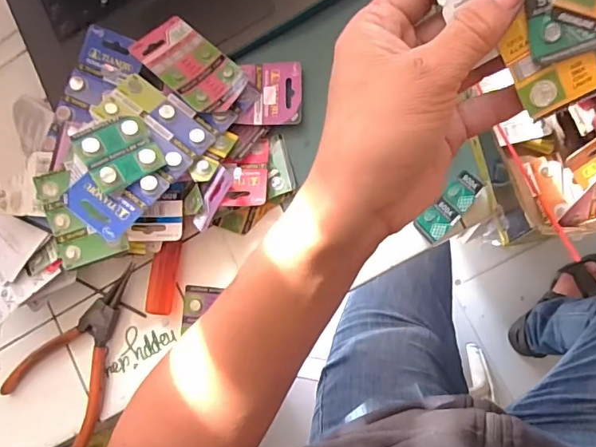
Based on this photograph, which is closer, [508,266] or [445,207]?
[445,207]

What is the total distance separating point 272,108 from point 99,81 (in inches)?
5.55

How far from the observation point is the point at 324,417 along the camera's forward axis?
19.92 inches

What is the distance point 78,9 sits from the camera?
443 millimetres

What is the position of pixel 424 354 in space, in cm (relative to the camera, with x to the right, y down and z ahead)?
(14.4, 14.8, 49.4)

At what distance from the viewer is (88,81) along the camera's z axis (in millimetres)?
402

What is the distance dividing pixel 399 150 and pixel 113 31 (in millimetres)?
307

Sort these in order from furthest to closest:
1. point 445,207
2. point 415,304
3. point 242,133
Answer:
point 415,304 → point 242,133 → point 445,207

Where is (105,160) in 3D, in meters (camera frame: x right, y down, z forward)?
(-0.138, -0.043, 0.356)

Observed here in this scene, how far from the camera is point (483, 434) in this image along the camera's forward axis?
10.64 inches

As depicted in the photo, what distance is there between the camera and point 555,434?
45.9cm

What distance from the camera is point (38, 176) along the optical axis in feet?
1.222

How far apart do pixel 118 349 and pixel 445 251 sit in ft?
1.336

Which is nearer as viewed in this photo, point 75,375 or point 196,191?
point 196,191

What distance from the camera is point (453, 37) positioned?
0.191 metres

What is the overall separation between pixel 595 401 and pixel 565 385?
0.037m

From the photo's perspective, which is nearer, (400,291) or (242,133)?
(242,133)

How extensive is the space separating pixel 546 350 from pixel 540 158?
630 millimetres

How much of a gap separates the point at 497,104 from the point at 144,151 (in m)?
0.246

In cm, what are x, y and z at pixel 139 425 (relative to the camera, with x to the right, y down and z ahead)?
(-9.1, 11.8, 26.2)

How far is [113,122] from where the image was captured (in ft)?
1.197

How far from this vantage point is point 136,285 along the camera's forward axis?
1.375ft

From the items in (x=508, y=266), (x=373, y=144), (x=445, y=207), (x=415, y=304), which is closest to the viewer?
(x=373, y=144)
